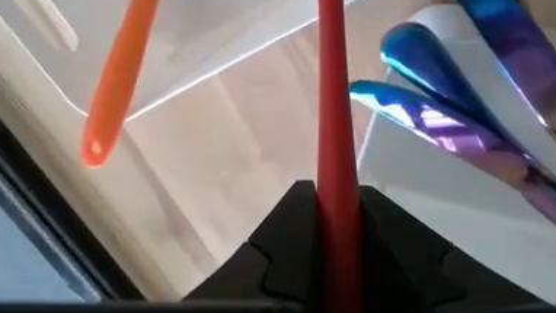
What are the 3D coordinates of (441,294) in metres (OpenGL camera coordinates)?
(0.021, -0.018, -0.061)

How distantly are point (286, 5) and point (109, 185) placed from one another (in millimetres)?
208

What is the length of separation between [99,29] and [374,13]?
0.497ft

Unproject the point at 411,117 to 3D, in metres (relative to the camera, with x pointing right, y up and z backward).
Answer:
(0.059, 0.017, -0.205)

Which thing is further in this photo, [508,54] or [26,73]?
[26,73]

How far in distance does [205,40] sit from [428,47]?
0.152m

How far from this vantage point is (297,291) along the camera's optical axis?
0.063 metres

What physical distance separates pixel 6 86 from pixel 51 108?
0.037 metres

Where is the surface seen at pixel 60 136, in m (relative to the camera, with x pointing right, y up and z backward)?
(-0.164, 0.016, -0.359)

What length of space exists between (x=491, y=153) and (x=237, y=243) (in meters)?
0.220

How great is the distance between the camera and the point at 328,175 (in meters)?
0.094

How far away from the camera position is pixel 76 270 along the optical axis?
1.370 feet

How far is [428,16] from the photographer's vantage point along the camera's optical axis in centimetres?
24.4

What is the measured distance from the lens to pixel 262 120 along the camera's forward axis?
0.310m

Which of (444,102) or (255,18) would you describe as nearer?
(444,102)

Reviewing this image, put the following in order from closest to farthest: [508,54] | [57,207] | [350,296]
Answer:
1. [350,296]
2. [508,54]
3. [57,207]

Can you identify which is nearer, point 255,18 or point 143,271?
point 255,18

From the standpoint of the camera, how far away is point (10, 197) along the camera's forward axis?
0.390 meters

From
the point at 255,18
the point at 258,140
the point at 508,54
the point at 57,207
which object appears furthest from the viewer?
the point at 57,207

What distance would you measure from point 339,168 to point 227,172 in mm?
251

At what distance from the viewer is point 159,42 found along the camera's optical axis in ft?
0.969

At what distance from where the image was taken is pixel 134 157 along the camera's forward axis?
354 millimetres

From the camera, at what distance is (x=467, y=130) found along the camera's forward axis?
0.676 feet
